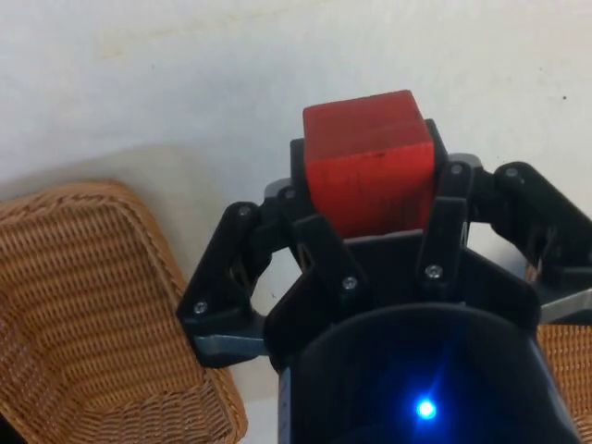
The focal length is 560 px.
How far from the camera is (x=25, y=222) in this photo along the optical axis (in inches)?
17.55

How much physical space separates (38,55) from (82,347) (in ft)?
0.882

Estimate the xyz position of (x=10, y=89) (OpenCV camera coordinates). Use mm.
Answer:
(-199, -99, 393)

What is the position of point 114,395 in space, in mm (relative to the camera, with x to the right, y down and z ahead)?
(-183, 163, 565)

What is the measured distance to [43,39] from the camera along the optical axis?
1.233ft

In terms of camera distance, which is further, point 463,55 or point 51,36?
point 463,55

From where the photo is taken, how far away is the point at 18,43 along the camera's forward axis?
0.376 metres

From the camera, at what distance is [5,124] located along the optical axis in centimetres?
40.8

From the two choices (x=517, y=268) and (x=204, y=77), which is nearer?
(x=204, y=77)

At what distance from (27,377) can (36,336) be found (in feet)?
0.123

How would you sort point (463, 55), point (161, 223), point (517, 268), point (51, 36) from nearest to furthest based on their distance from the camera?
point (51, 36) → point (463, 55) → point (161, 223) → point (517, 268)

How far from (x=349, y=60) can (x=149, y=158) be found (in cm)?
16.7

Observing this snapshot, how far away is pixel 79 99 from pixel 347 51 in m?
0.192

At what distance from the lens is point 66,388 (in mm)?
550

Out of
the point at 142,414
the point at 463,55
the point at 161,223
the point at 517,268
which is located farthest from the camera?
the point at 142,414

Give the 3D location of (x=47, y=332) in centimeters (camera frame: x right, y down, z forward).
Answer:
(-22.6, 9.1, 51.3)

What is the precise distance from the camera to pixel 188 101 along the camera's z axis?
40.8 cm

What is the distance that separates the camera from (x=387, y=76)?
40.9 centimetres

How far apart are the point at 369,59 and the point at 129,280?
0.883ft

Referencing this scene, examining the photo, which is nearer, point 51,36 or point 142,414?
point 51,36

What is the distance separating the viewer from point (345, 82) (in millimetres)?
409

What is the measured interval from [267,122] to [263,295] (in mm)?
170

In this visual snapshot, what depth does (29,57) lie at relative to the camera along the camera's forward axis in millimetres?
382
